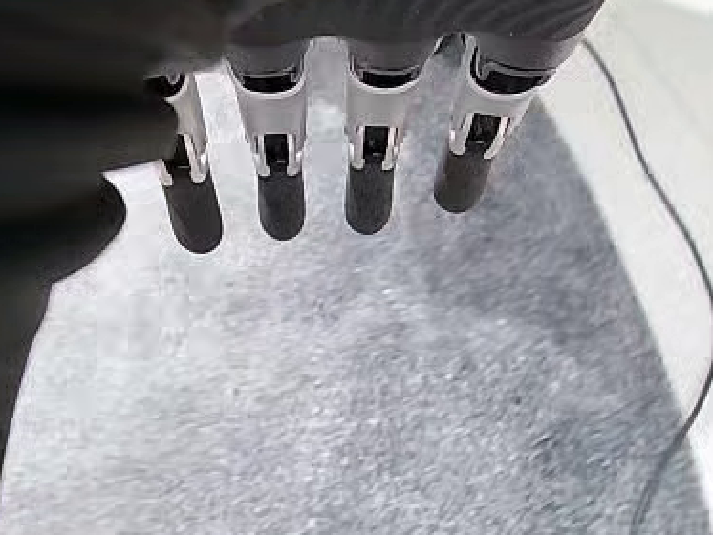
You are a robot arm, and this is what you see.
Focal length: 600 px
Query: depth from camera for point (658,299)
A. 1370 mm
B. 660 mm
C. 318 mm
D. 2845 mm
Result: B. 660 mm
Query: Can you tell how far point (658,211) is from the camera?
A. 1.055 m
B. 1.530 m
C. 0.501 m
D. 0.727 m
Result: D. 0.727 m
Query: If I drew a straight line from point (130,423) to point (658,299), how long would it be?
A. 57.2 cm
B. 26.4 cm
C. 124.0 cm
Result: A. 57.2 cm
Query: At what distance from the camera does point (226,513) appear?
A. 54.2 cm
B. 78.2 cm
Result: A. 54.2 cm
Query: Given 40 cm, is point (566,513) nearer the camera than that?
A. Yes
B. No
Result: B. No
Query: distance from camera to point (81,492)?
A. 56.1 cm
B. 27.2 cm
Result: A. 56.1 cm
